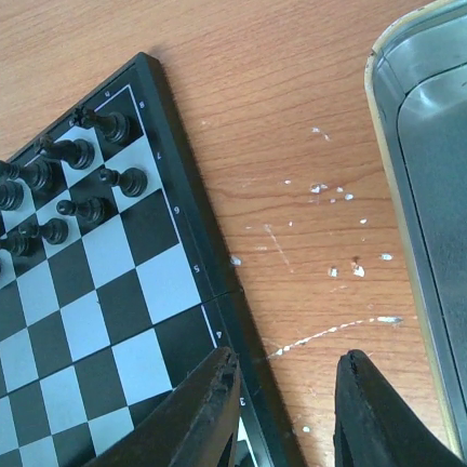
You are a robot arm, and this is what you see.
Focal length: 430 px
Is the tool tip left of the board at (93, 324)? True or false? False
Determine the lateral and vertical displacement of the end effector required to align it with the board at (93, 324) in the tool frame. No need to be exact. Left 0.11 meters and down 0.08 meters
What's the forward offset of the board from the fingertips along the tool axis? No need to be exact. 0.11 meters
